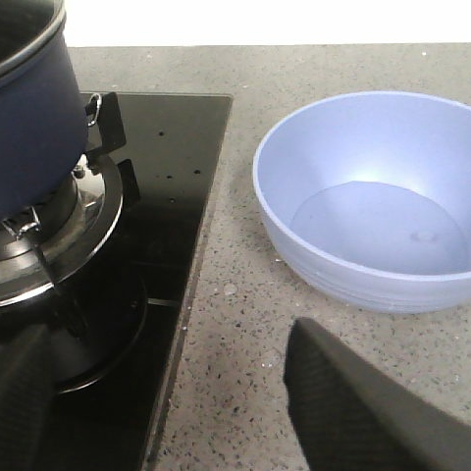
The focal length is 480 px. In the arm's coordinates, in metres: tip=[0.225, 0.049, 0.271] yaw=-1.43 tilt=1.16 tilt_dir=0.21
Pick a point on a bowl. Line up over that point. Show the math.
Bowl: at (368, 177)
Where the gripper would land: below the picture
Offset right in the picture ≈ 0.118 m
Offset up in the picture ≈ 0.193 m
Picture right, in the arm's axes = (cos(yaw), sin(yaw)) = (cos(-1.43), sin(-1.43)) = (0.140, -0.990)
Picture up, in the arm's axes = (-sin(yaw), cos(yaw)) = (0.990, 0.140)
Move = offset right × picture right + offset up × picture up = 0.118 × (0.140, -0.990) + 0.193 × (0.990, 0.140) = (0.208, -0.090) m
Goal = tip + move = (0.225, 0.049) + (0.208, -0.090) = (0.433, -0.041) m
Length of the move = √(0.208² + (-0.090)²) = 0.227 m
Already lined up (within 0.02 m)? 0.227 ≥ 0.02, so no
